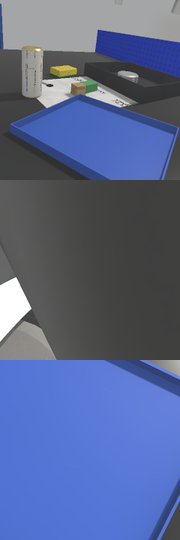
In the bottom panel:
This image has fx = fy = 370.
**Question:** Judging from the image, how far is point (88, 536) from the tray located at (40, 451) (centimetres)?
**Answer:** 8.9 cm

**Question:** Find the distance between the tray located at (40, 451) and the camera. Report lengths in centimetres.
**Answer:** 34.1 cm

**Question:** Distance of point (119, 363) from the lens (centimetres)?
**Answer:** 35.2 cm

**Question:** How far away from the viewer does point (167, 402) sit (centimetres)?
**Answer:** 35.0 cm

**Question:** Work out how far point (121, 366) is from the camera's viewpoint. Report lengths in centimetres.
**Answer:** 35.2 cm

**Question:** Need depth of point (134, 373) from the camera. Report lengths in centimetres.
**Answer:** 35.2 cm

